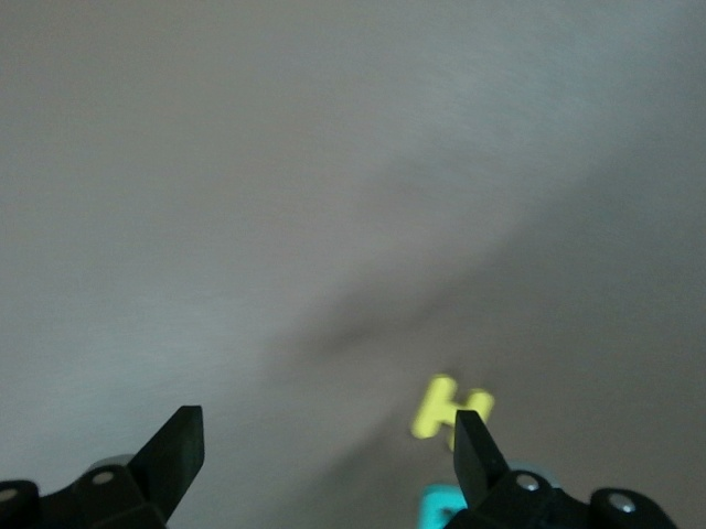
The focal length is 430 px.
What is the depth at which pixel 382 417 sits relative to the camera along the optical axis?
0.215m

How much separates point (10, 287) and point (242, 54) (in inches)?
6.51

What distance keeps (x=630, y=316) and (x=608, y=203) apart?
58 millimetres

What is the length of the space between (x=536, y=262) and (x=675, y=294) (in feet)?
0.238

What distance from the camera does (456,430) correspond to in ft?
0.474

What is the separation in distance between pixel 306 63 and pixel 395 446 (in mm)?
198

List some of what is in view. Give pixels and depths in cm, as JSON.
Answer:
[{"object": "teal letter", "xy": [439, 507], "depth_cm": 20.9}]

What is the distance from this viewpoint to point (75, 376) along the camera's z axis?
215 millimetres

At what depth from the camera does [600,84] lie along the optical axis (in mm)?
212

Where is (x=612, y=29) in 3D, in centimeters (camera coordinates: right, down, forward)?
(12.8, -12.0, 21.1)

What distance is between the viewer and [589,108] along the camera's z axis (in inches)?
8.34

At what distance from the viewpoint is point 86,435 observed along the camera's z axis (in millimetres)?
215

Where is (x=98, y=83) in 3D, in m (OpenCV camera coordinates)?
(-0.129, -0.093, 0.212)

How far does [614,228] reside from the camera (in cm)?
21.3

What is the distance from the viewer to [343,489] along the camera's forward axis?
0.706 feet
